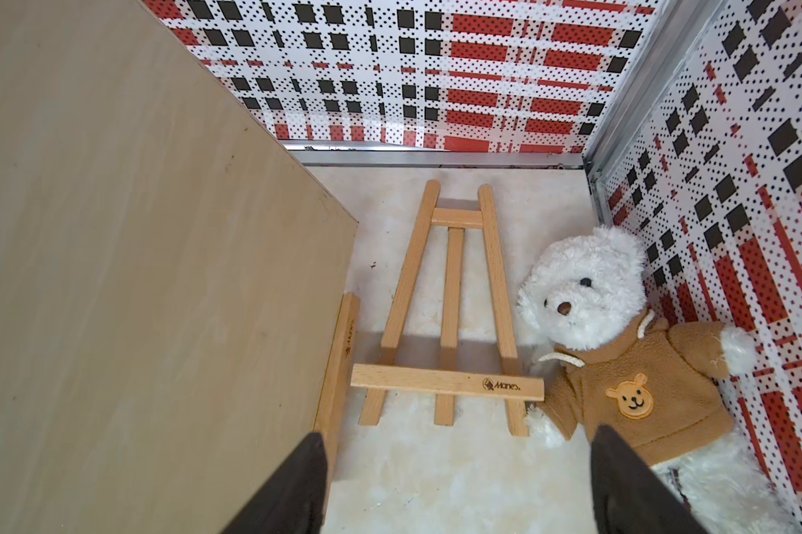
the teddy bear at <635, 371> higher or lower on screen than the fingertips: higher
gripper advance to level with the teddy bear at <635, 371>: 21.1 cm
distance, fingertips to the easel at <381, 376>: 30.6 cm
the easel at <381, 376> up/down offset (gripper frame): down: 19.7 cm
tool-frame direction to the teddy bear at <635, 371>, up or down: down
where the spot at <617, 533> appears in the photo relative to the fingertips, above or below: below
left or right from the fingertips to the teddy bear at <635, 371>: right
